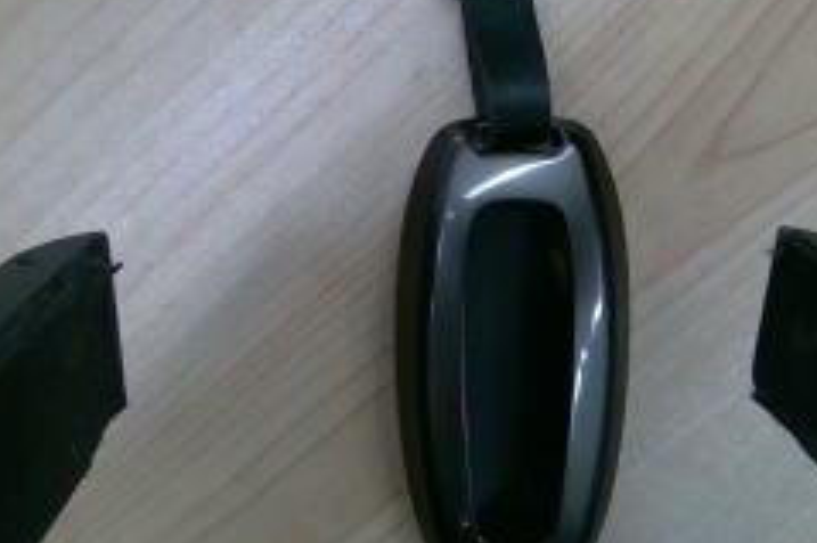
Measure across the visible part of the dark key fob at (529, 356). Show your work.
True size ~ 3.8 cm
Opposite edges: (398, 356), (623, 356)
Apparent size = 623 - 398 = 225 px
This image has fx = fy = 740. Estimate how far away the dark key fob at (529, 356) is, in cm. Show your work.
Distance = focal length * true size / apparent size = 740 * 3.8 / 225 = 12.5 cm
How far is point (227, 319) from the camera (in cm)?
14.8
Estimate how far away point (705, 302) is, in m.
0.14
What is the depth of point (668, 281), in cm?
14.3
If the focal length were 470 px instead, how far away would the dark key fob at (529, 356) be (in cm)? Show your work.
Distance = focal length * true size / apparent size = 470 * 3.8 / 225 = 7.9 cm
